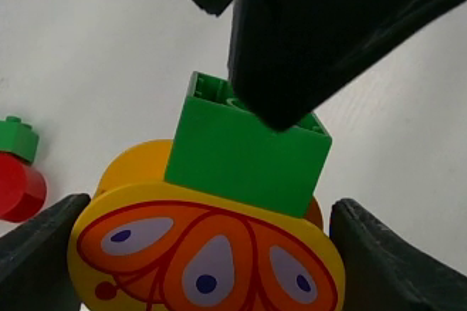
Suppose the picture is spun 180°: on which side of the green lego at [10, 135] does the green brick at [227, 154] land, right or left?

left

If the green lego at [10, 135] and the green brick at [227, 154] were swept leftward together in the camera's view, which of the green lego at [10, 135] or the green brick at [227, 154] would be at the back, liable to be bumped from behind?

the green brick

